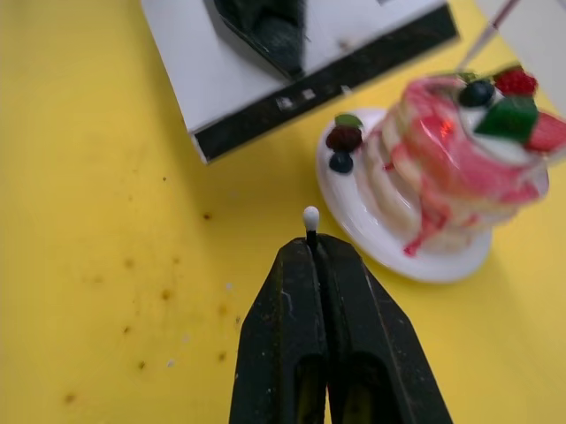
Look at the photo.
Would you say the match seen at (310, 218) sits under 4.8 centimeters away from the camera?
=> no
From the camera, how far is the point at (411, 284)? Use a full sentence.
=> Seen from the camera, the point at (411, 284) lies at a depth of 19.6 centimeters.
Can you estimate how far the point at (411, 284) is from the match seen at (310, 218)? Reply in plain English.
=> Straight-line distance, the match seen at (310, 218) to the point at (411, 284): 11.9 centimeters.
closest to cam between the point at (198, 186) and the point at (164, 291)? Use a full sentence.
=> Looking at the point at (198, 186) and the point at (164, 291), what sits nearer the lens is the point at (164, 291).
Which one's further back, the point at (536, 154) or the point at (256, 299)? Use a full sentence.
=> Out of the point at (536, 154) and the point at (256, 299), the one further from the camera is the point at (536, 154).
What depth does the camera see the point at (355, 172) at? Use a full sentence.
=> From where the picture was taken, the point at (355, 172) is about 20.1 centimeters away.
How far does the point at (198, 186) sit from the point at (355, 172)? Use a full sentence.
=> Measured in 3D, the distance from the point at (355, 172) to the point at (198, 186) is 8.9 centimeters.
